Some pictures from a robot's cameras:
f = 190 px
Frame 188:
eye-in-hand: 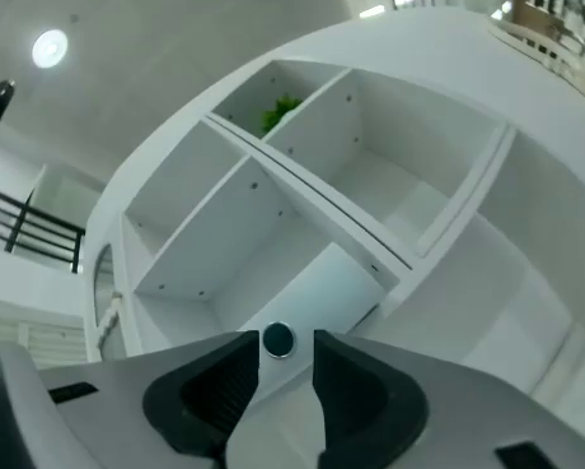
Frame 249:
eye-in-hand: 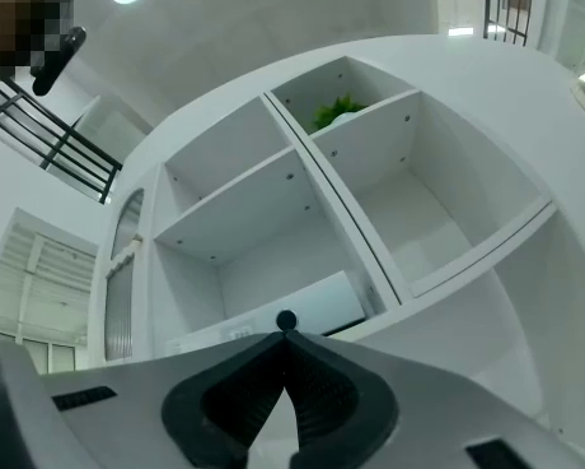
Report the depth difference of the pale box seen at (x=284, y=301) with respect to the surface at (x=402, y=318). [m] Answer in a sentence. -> It's 0.048 m deeper.
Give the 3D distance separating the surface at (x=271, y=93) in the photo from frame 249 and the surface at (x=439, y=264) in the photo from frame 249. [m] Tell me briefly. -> Close to 0.602 m.
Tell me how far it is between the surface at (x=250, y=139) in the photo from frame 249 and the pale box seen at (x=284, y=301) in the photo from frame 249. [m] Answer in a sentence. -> I'd say 0.547 m.
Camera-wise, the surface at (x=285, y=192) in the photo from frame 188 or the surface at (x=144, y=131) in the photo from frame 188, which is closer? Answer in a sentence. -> Pretty sure it's the surface at (x=285, y=192) in the photo from frame 188.
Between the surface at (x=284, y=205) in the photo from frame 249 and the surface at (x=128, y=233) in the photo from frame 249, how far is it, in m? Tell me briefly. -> Close to 0.454 m.
